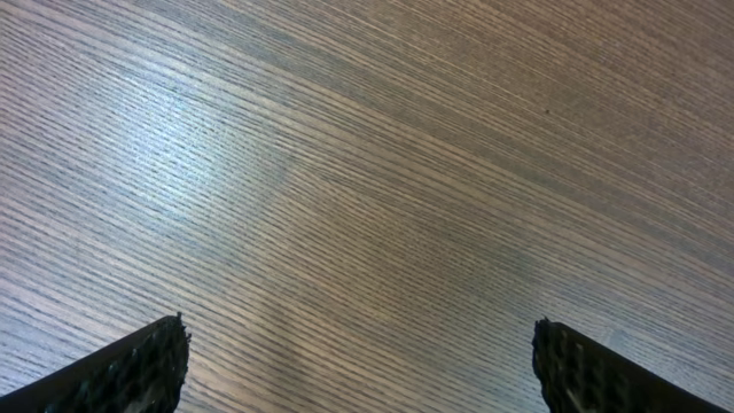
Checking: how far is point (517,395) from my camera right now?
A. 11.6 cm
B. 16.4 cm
B
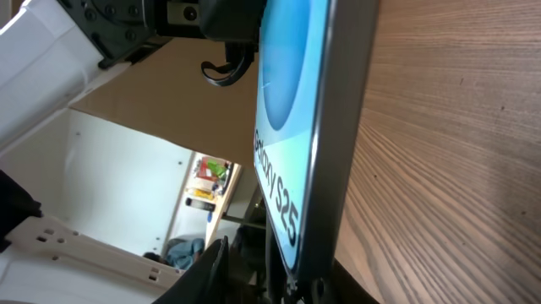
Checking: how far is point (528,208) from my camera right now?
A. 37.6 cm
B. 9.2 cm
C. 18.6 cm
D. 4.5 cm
C
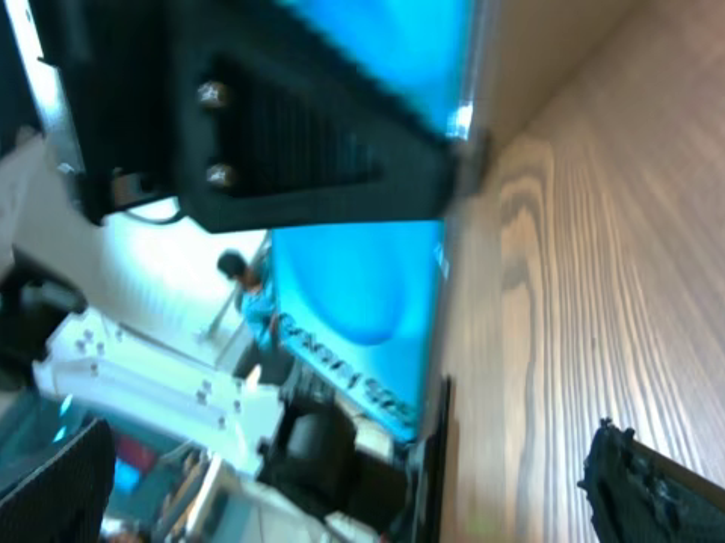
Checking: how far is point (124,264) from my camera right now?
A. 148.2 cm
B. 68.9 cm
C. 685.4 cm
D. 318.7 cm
D
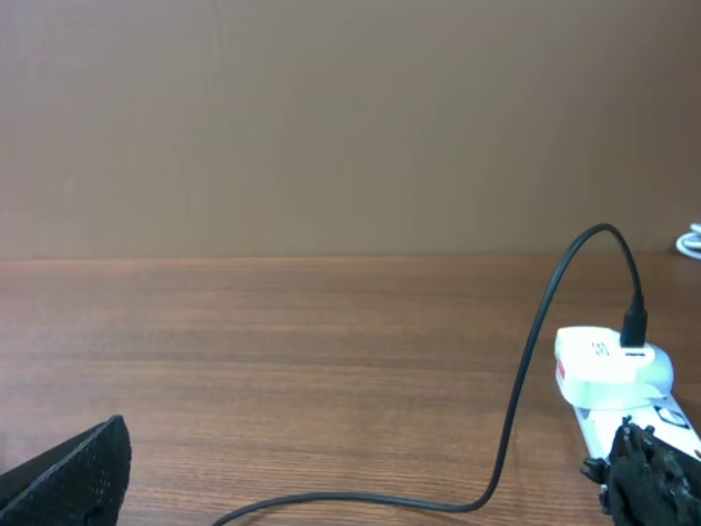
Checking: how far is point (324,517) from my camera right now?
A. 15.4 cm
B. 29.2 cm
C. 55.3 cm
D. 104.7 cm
B
